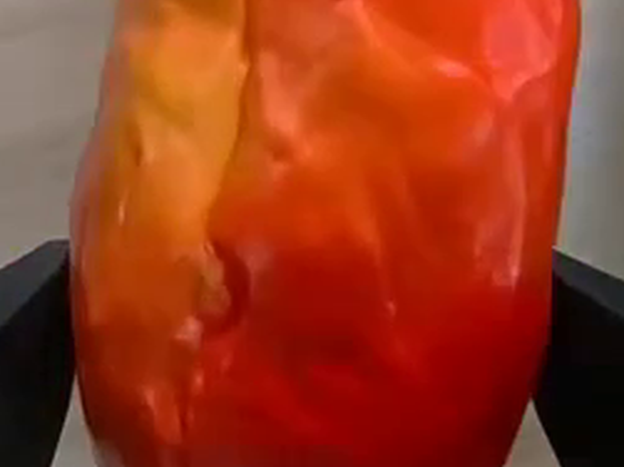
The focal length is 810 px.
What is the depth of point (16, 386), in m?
0.079
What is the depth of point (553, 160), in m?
0.081
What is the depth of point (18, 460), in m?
0.081
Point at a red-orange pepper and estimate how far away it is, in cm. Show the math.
Pixel: (334, 63)
Edge pixels: (97, 109), (565, 158)
Apparent size = sqrt((565 - 97)**2 + (158 - 109)**2) = 471 px
Actual size ~ 4.9 cm
Distance = focal length * actual size / apparent size = 810 * 4.9 / 471 = 8.4 cm
